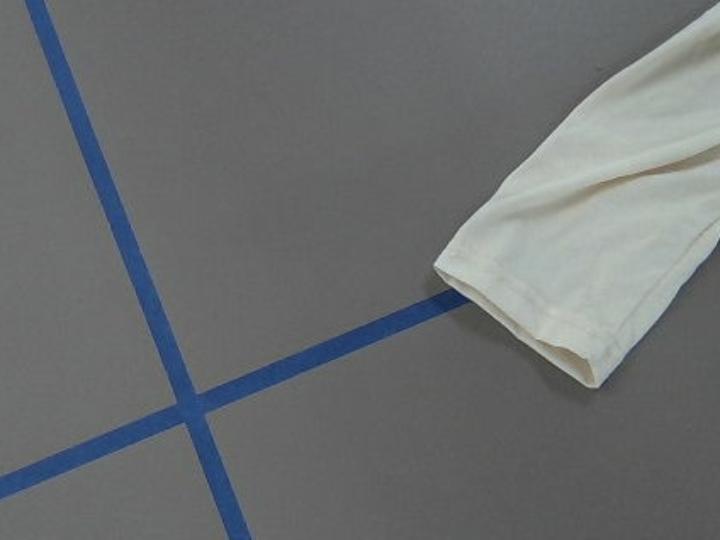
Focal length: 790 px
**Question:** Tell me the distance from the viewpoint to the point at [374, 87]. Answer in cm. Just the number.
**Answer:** 41.6

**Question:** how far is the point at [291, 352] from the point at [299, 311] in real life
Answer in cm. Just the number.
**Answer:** 2.1

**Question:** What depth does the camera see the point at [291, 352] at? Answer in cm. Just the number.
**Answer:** 38.6

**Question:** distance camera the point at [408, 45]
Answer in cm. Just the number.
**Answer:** 42.2

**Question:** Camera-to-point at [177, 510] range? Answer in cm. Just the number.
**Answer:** 36.9

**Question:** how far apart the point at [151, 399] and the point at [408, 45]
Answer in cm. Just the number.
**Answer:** 22.6

